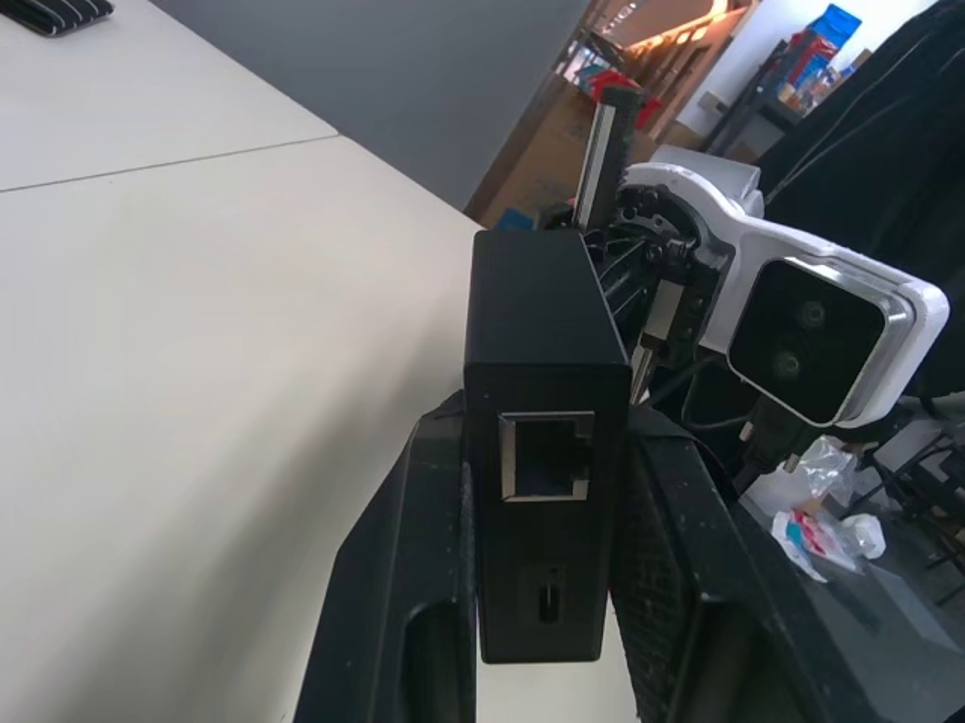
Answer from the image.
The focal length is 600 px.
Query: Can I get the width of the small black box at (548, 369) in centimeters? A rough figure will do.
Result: approx. 2 centimetres
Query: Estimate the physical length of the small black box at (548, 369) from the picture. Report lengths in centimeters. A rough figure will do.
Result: approx. 7 centimetres
